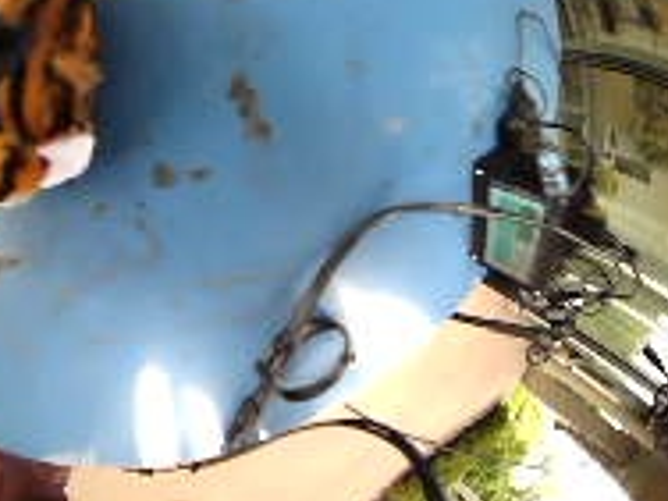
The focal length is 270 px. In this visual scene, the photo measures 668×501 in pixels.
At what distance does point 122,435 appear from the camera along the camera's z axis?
0.538ft

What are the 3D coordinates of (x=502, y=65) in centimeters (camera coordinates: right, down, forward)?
(19.2, -19.7, 22.8)

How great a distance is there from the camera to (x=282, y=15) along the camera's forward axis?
113 millimetres

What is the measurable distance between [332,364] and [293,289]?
4.35 inches

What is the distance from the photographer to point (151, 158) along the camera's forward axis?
0.111 metres

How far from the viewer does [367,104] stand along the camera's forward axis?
0.166m

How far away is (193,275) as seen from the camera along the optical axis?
15.0cm

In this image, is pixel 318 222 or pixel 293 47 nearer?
pixel 293 47

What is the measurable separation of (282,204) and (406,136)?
11.1 centimetres

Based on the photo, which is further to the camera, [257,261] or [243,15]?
[257,261]

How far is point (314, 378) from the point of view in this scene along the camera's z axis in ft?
0.835

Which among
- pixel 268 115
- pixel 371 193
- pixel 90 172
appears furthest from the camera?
pixel 371 193

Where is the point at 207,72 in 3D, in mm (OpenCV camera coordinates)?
(-61, -90, 108)

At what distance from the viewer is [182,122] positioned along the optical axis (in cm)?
11.3

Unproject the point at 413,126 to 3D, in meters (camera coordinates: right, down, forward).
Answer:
(0.064, -0.096, 0.195)

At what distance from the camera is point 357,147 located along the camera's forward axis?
17.5 centimetres

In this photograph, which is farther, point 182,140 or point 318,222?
point 318,222

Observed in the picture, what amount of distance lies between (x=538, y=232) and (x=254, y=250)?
10.21 inches

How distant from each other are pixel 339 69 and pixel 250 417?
0.286 m

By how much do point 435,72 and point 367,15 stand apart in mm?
76

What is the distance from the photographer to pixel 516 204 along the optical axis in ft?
0.766

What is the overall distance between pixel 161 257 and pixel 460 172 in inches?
10.49

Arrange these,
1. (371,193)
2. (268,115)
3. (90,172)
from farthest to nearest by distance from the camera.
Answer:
(371,193)
(268,115)
(90,172)
